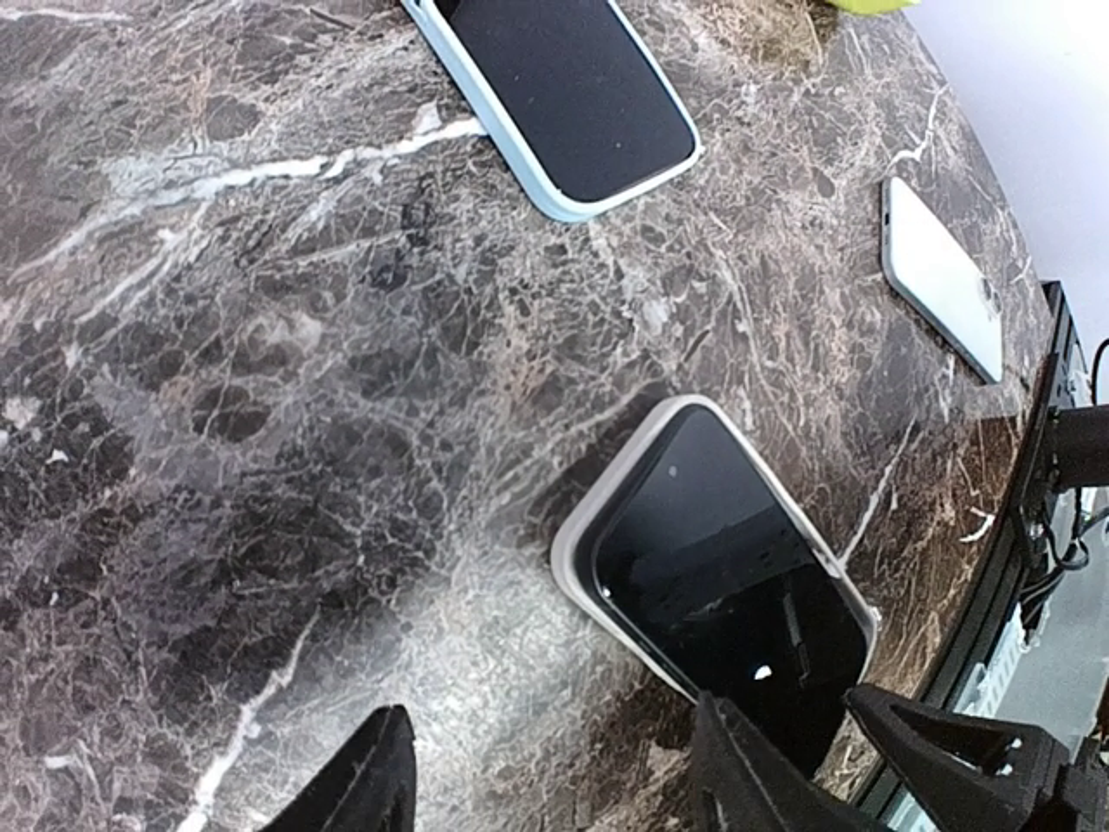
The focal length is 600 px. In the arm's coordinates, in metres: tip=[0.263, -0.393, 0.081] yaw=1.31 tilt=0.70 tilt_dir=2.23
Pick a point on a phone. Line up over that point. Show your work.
Phone: at (583, 113)
Where the gripper would land: (442, 648)
Gap right in the picture ≈ 0.041 m
Gap up in the picture ≈ 0.161 m
Picture right, in the arm's axes = (cos(yaw), sin(yaw)) = (cos(1.31), sin(1.31)) = (0.258, 0.966)
Picture up, in the arm's axes = (-sin(yaw), cos(yaw)) = (-0.966, 0.258)
Move = gap right · picture right + gap up · picture up = 0.041 · (0.258, 0.966) + 0.161 · (-0.966, 0.258) = (-0.145, 0.081) m
Target = tip + move = (0.263, -0.393) + (-0.145, 0.081) = (0.118, -0.312) m
Distance to move = √((-0.145)² + 0.081²) = 0.166 m
Lined up before moving (within 0.02 m)? 0.166 ≥ 0.02, so no
